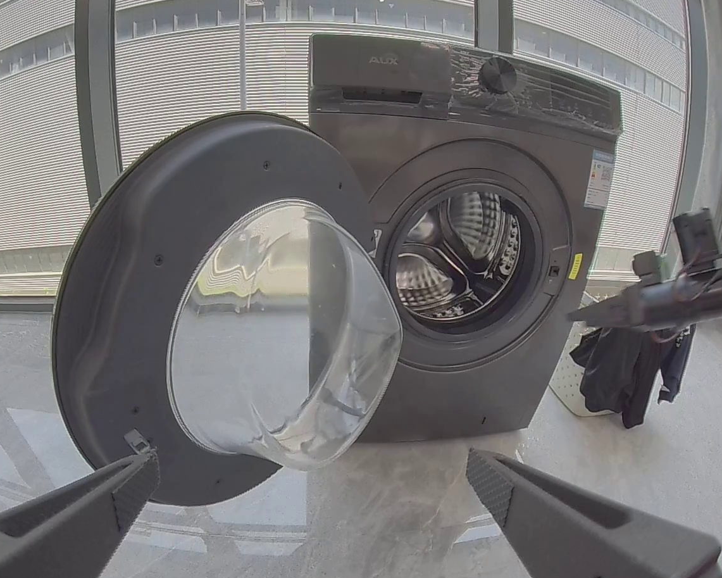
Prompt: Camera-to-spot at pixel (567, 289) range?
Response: 0.649 m

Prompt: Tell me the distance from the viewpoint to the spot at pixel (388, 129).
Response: 0.479 m

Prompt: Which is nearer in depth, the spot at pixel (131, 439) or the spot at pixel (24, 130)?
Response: the spot at pixel (131, 439)

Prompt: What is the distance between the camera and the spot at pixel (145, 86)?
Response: 0.954 m

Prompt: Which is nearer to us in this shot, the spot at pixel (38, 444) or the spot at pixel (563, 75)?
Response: the spot at pixel (563, 75)

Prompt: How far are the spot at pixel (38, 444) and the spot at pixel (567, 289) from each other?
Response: 1.334 m

